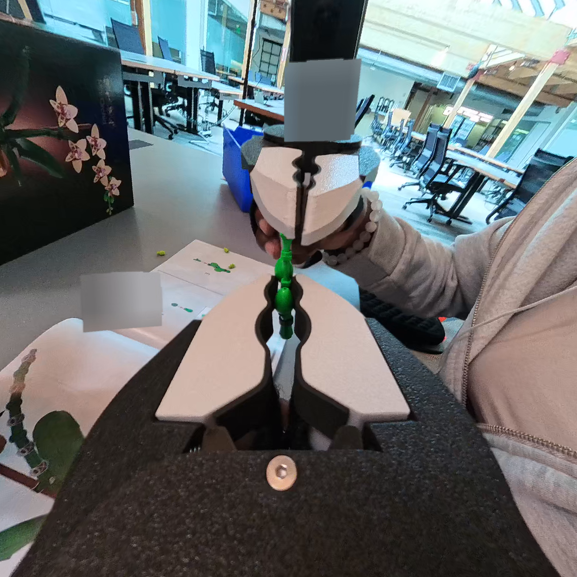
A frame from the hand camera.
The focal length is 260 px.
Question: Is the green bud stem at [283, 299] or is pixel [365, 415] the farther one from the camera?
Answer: green bud stem at [283, 299]

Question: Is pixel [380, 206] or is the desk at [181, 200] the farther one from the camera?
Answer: desk at [181, 200]

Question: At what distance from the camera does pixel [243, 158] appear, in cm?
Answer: 15.6

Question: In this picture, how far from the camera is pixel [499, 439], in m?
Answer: 0.183

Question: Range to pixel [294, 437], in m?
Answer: 0.194

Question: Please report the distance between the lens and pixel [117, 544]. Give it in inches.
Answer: 1.6

